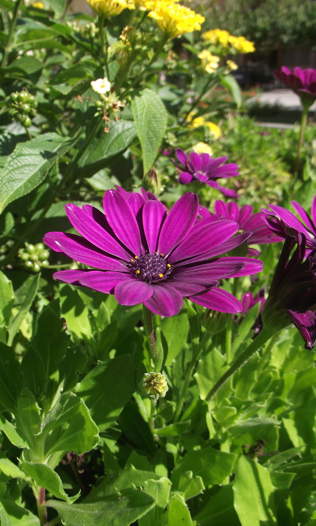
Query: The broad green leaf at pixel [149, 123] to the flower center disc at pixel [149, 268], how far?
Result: 0.077 m
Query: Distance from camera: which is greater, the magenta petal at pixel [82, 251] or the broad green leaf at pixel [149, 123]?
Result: the broad green leaf
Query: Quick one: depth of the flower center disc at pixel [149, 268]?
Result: 0.182 m
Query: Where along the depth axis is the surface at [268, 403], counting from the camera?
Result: 0.222 m
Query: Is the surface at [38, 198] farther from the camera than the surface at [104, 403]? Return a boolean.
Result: true
